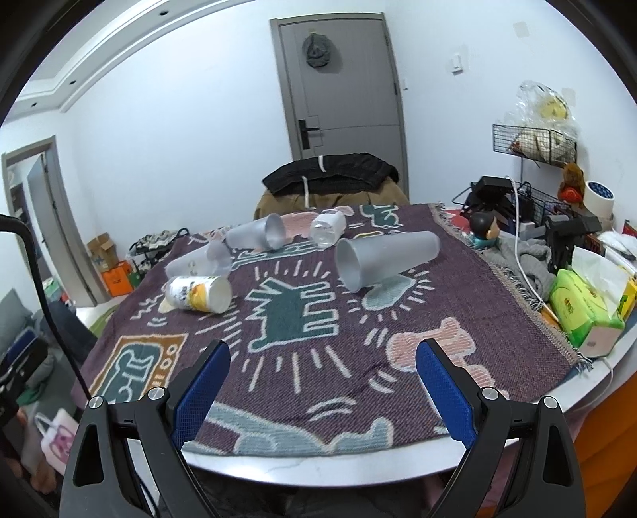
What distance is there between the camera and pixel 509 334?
255mm

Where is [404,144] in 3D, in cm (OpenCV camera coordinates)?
(63.9, -101.3, 165.4)

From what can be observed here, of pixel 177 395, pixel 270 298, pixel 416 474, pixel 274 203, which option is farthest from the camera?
pixel 274 203

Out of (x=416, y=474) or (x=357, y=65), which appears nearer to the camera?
(x=416, y=474)

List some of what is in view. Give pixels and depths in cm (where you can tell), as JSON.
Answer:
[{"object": "green tissue pack", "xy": [581, 311]}, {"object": "patterned purple cloth", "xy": [319, 359], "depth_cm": 29.2}, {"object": "frosted cup", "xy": [386, 257], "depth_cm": 36.7}, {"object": "dark jacket", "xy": [331, 175], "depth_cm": 82.8}, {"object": "small clear cup", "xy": [329, 229]}, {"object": "wire basket", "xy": [534, 146]}]

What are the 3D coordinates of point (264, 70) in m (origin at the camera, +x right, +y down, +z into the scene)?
(-0.423, -1.497, 1.306)

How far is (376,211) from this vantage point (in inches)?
25.57

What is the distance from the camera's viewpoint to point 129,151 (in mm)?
1478

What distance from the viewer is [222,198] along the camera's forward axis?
182.1cm

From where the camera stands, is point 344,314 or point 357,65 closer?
point 344,314

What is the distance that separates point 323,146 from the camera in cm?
165.4

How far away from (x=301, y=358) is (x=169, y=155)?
6.862 ft

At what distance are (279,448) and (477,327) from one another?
0.28 meters

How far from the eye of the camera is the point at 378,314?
34.2 centimetres

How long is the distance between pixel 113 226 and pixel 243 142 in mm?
1646

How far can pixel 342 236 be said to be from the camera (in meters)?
0.59

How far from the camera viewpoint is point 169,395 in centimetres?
6.5

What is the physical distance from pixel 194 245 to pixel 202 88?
62.75 inches
